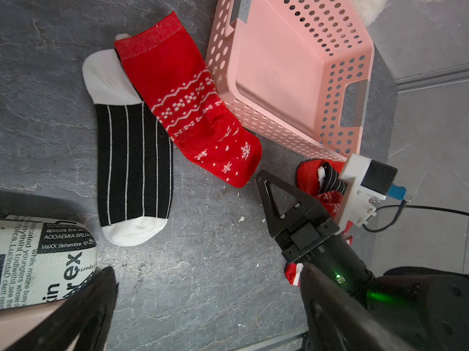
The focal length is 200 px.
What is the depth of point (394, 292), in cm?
16.1
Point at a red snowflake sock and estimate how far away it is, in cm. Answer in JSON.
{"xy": [165, 67], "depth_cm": 20.5}
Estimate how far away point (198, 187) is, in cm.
26.3
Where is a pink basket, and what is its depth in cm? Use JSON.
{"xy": [288, 50], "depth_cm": 34.1}
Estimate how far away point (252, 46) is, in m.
0.295
